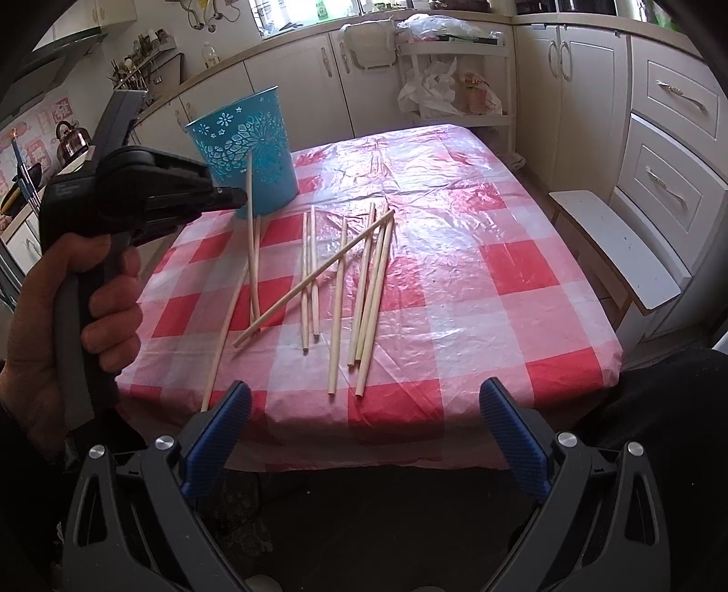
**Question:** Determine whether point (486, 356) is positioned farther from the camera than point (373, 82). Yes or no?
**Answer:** no

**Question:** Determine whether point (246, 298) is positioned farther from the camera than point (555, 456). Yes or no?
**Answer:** yes

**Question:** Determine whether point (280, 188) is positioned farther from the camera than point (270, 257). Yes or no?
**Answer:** yes

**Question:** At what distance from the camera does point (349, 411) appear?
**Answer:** approximately 15.6 centimeters

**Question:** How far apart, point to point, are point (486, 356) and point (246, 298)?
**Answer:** approximately 20.5 centimeters

